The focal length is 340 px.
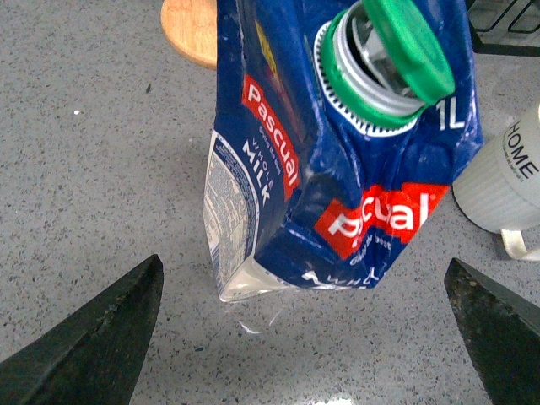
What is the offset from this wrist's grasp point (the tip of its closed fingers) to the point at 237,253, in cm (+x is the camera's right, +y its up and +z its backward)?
(-2.6, -0.4, -6.6)

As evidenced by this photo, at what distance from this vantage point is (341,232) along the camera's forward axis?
0.282ft

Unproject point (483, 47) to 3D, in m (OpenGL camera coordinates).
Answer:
(0.256, 0.191, -0.398)

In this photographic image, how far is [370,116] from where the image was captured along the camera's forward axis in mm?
76

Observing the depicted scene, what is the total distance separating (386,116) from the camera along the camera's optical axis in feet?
0.249

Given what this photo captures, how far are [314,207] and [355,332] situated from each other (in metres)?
0.180

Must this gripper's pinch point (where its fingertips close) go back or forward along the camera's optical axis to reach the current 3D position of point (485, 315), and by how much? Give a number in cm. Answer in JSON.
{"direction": "back", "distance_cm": 1.8}

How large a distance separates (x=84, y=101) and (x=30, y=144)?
55 millimetres

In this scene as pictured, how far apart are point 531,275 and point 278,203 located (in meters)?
0.281

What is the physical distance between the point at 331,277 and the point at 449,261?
21.3cm

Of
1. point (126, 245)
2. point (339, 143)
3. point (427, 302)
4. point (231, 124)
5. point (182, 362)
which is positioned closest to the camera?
point (339, 143)

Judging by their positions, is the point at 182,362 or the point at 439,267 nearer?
the point at 182,362

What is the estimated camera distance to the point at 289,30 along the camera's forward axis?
69 millimetres

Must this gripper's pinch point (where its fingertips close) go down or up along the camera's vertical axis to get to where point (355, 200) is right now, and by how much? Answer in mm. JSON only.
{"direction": "up", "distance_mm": 20}

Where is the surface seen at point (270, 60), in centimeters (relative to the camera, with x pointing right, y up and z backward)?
(0.0, 3.6, -8.3)

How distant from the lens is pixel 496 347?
8.0cm

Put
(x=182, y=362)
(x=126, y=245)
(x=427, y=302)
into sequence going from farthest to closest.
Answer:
(x=427, y=302), (x=126, y=245), (x=182, y=362)

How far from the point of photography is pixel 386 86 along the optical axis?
0.235ft

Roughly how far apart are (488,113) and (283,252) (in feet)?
1.172

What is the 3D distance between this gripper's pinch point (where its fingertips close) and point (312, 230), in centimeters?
1.3

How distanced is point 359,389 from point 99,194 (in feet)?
0.744

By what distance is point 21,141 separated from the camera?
254mm

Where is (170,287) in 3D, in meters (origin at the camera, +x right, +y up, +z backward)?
(-0.067, -0.054, -0.228)

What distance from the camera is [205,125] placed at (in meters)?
0.289

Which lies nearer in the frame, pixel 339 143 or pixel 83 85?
pixel 339 143

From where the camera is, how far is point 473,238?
289 millimetres
